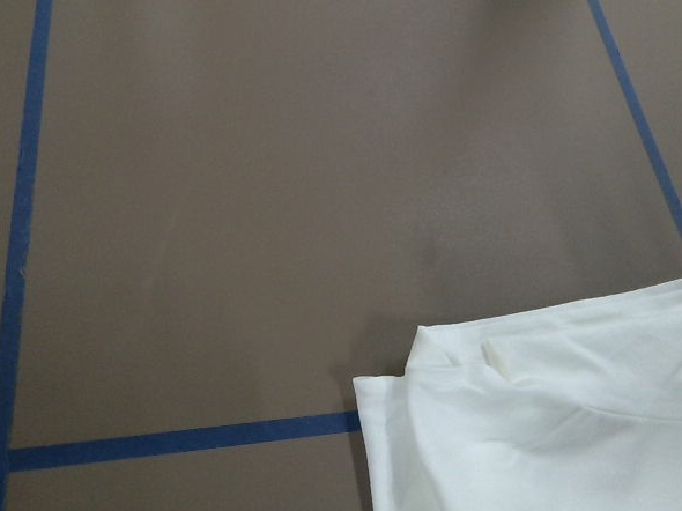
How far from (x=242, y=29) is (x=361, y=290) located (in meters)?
0.195

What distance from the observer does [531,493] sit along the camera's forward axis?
0.269 meters

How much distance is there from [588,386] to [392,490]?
12.3 cm

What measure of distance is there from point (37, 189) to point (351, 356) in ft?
0.640

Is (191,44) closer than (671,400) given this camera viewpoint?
No

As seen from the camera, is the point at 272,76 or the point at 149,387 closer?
the point at 149,387

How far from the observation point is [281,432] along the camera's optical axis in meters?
0.266

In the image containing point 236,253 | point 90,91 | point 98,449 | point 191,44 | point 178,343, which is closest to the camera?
point 98,449

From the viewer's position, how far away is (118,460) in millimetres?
251

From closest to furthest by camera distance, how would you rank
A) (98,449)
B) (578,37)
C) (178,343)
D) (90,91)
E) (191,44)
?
1. (98,449)
2. (178,343)
3. (90,91)
4. (191,44)
5. (578,37)

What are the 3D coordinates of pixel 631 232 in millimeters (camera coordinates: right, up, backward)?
(185, 14, -343)

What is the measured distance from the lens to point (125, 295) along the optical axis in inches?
11.00

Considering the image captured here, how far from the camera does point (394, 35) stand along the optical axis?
375 millimetres

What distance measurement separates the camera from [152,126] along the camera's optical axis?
1.048 ft

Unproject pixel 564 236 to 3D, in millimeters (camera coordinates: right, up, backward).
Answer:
(138, 12, -334)

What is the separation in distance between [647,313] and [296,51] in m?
0.274

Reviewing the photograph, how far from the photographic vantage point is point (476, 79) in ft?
1.218

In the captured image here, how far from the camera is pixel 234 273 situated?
0.960ft

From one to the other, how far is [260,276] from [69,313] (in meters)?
0.098

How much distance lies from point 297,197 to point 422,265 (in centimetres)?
8.3

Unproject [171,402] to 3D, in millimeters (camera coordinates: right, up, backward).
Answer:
(-83, -72, -263)

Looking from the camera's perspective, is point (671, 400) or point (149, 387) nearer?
point (149, 387)

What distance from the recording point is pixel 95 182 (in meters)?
0.301
